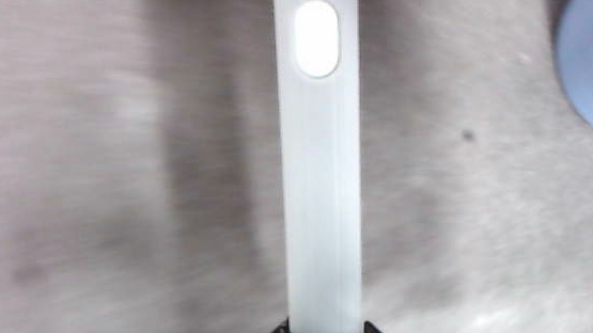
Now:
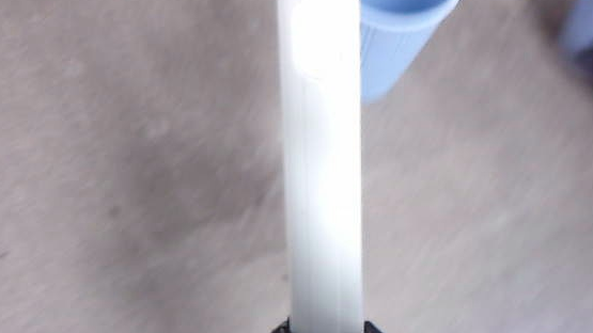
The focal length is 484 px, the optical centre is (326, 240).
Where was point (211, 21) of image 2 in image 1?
out of view
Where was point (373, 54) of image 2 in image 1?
out of view
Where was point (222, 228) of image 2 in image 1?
out of view
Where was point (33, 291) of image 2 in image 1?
out of view
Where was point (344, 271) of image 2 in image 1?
moved
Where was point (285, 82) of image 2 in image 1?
moved
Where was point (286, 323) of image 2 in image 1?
on the gripper
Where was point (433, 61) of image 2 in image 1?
out of view
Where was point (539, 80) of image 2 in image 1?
out of view
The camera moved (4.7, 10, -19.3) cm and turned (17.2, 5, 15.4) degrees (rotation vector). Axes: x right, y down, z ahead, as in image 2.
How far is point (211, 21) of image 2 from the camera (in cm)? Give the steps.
Same point in image 1: out of view, so can't triangulate
Depth by eye ≈ 36.3 cm
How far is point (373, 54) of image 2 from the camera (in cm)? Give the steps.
Same point in image 1: out of view, so can't triangulate
Depth by eye ≈ 29.1 cm
